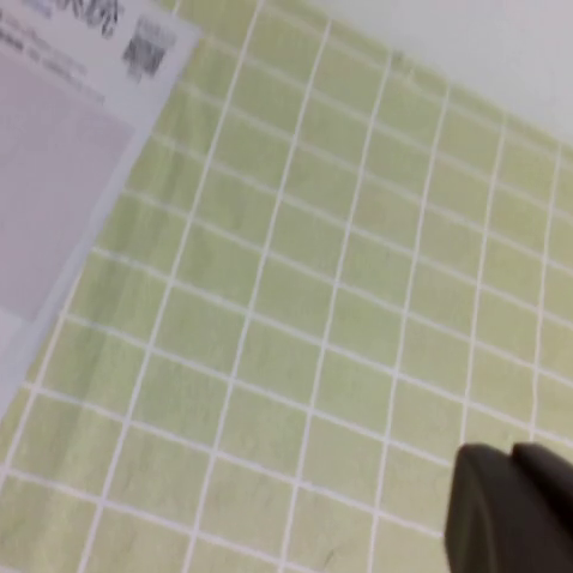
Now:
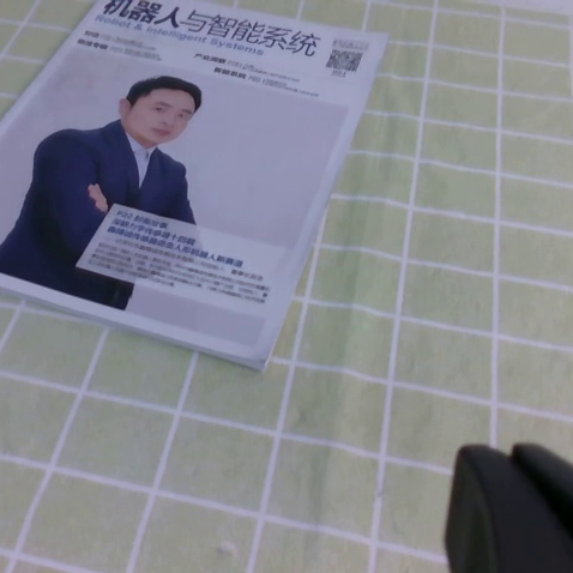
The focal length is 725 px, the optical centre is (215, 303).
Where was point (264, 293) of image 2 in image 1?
out of view
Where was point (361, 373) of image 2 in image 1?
[74, 487]
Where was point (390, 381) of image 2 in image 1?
[102, 500]
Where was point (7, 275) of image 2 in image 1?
out of view
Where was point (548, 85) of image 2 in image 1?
[342, 144]
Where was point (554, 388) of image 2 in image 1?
[250, 514]
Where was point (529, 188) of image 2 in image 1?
[289, 275]
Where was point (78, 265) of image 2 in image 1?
out of view
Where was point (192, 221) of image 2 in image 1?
out of view
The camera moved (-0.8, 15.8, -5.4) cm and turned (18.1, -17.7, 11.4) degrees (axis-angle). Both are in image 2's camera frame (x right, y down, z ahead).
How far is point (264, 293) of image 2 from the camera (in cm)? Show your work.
Match in image 1: out of view, so can't triangulate
Estimated depth ≈ 38.4 cm
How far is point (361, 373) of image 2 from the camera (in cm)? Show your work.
Match in image 1: (74, 487)
Lens distortion: small
With the camera's turn undone = (74, 487) rotated by (-18.1, 17.7, -11.4) degrees = (367, 766)
Disparity in y = 766 - 373 = 393 px
Pixels from centre = 766 - 303 = 463 px
Depth = (focal length · move down - pixels from centre · move ahead) / disparity = (725 · 15.8 - 463 · (-5.4)) / 393 = (11455 - (-2500.2)) / 393 = 13955.2 / 393 = 35.5 cm
